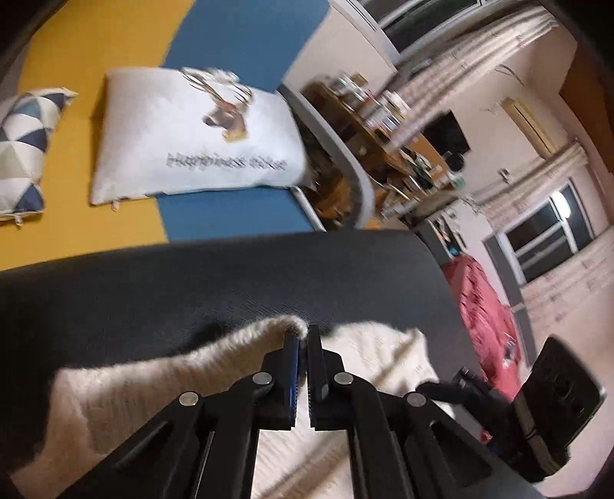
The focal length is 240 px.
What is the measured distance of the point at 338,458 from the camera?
0.369ft

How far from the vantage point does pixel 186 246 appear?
152mm

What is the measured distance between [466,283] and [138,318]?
1610 mm

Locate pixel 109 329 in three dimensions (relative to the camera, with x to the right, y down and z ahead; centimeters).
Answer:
(-10.2, 3.3, 9.2)

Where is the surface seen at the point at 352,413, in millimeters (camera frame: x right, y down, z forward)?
(15, 44, 61)

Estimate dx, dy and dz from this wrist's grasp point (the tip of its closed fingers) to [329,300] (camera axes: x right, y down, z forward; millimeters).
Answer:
(26, -6, 79)

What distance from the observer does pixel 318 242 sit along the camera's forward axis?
253 millimetres

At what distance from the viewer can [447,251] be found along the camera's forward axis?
87.14 inches

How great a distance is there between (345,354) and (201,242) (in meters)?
0.138

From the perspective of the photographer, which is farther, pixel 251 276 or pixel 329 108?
pixel 329 108

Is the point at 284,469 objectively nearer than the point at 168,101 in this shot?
Yes

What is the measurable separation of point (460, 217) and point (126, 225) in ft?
9.465

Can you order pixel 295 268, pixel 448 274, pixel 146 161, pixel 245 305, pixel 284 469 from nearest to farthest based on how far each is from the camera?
pixel 284 469, pixel 245 305, pixel 295 268, pixel 146 161, pixel 448 274

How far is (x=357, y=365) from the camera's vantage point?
0.576 ft

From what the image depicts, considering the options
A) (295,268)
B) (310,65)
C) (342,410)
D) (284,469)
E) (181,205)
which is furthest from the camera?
(310,65)

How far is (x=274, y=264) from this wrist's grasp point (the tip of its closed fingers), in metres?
0.078

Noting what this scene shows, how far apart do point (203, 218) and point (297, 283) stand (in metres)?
0.284

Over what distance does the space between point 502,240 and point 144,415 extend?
3.132m

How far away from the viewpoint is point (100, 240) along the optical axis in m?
0.251

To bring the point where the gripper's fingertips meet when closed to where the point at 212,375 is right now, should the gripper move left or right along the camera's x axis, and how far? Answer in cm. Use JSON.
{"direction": "left", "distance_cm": 4.4}

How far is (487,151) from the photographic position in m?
1.863

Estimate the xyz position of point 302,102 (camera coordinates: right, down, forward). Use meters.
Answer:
(0.002, -0.479, 0.561)

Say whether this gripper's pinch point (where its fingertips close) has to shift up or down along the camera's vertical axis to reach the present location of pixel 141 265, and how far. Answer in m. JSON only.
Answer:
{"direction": "up", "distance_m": 0.037}

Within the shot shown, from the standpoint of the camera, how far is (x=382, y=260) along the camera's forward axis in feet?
1.083

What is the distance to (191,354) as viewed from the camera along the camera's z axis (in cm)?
10.7

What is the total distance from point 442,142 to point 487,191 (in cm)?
93.1

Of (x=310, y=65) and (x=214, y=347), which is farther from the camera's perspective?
(x=310, y=65)
